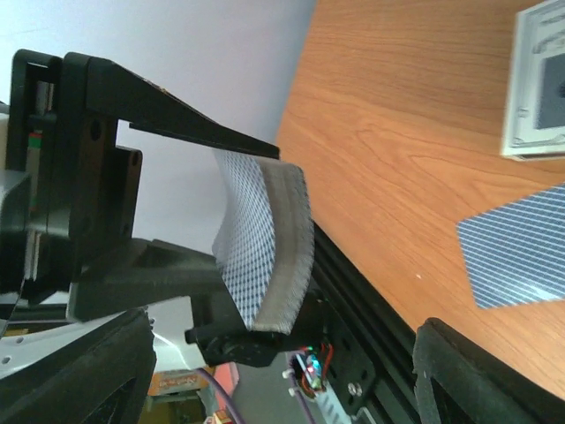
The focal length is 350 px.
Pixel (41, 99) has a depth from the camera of 129 millimeters.
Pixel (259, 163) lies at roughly 111 millimeters from the camera.
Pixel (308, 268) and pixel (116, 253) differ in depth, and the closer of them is pixel (308, 268).
